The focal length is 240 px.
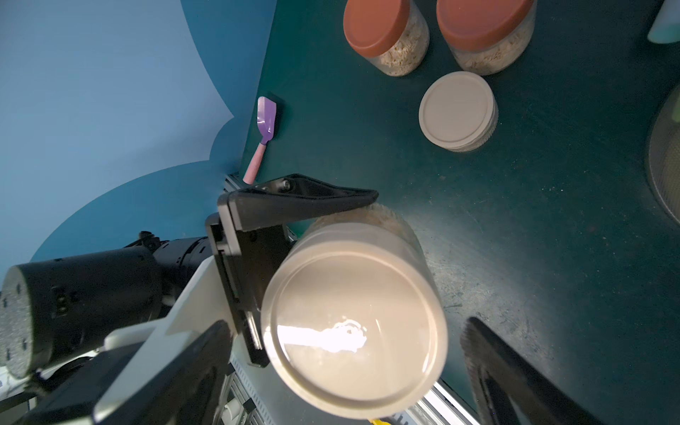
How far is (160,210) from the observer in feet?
2.123

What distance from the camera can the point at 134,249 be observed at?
0.585ft

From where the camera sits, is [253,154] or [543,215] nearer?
[543,215]

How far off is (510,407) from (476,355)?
15mm

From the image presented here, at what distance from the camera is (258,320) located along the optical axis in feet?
0.470

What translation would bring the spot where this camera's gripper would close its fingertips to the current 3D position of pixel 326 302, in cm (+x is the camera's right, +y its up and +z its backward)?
(-0.6, 1.0, -0.4)

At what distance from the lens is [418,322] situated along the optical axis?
3.75 inches

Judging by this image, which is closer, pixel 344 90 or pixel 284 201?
pixel 284 201

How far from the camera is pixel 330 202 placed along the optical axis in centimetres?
13.0

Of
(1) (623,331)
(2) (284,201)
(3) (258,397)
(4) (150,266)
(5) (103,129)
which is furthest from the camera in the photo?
(3) (258,397)

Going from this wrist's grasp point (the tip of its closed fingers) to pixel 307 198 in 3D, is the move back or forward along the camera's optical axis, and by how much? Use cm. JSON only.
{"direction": "forward", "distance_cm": 3.7}

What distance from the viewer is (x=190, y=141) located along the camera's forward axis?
1.965ft

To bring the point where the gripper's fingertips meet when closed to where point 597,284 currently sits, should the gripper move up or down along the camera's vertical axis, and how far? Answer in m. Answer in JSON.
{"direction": "down", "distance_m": 0.039}

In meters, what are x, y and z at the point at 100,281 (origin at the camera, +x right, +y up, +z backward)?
(-0.150, -0.048, -0.148)

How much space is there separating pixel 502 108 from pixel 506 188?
0.096 m

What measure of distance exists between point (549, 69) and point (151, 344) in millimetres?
412

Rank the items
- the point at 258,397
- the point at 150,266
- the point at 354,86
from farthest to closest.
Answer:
the point at 258,397
the point at 354,86
the point at 150,266

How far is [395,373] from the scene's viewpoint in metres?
0.099

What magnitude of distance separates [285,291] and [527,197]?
32.5 cm

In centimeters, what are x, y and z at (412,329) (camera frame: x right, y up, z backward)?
(2.9, -4.9, -9.6)

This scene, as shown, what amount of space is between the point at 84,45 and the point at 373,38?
0.497 m

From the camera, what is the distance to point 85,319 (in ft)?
0.453

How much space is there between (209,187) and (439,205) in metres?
0.636

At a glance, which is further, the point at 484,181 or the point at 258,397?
the point at 258,397

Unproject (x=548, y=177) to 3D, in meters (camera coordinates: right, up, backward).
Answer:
(0.248, 0.023, -0.284)

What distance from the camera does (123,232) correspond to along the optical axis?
0.614 meters

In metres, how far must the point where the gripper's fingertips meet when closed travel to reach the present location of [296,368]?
0.030
